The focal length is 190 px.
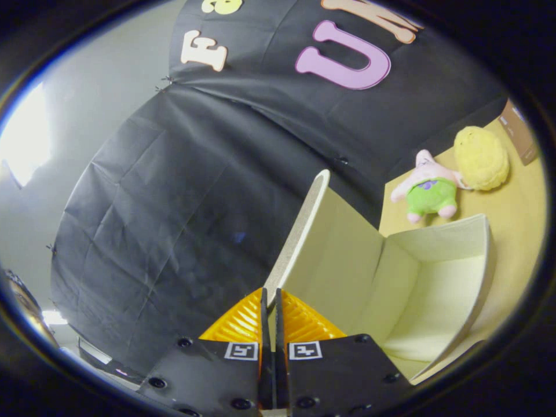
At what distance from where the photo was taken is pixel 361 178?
82.8 centimetres

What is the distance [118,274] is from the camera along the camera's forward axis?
1.746 feet

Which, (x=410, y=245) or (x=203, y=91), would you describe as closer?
(x=410, y=245)

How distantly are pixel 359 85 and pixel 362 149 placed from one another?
1.049 feet

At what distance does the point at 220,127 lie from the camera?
0.77 metres

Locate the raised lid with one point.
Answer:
[321, 255]

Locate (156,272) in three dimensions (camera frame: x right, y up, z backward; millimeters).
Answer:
(-467, -278, -585)

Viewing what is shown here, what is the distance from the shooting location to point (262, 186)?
2.479 feet

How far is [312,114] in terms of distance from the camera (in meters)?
0.70

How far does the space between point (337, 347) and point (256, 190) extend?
28.14 inches

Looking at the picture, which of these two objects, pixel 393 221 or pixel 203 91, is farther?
pixel 203 91

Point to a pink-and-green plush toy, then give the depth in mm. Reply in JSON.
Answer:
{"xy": [429, 194], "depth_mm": 332}

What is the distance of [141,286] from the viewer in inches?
21.74

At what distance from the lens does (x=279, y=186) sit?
774 millimetres

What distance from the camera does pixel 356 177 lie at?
83.0cm

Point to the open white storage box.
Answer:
(437, 289)

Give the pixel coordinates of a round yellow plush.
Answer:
(480,157)

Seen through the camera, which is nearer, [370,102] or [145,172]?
[370,102]

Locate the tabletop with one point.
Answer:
(523, 231)

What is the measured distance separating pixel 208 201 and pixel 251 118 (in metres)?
0.47

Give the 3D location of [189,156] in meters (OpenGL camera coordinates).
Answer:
(-0.370, 0.255, -0.715)

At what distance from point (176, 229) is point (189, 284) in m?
0.25
